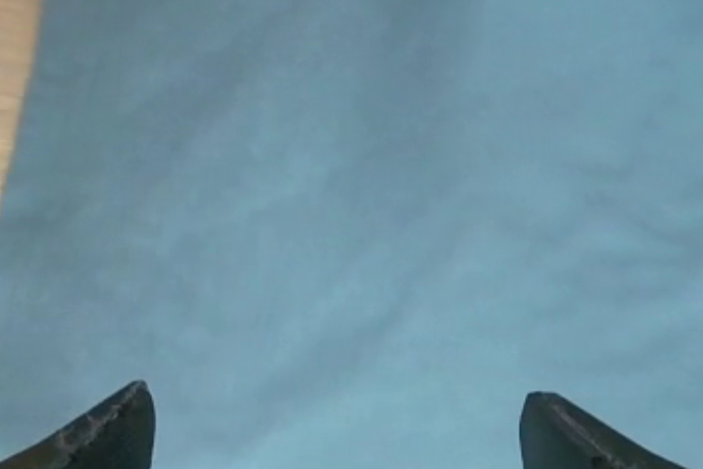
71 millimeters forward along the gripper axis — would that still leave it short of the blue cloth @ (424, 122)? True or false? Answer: True
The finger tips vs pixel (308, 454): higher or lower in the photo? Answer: Higher
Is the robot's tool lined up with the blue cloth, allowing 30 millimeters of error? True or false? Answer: False
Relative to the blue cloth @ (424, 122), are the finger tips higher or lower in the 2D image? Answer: Lower
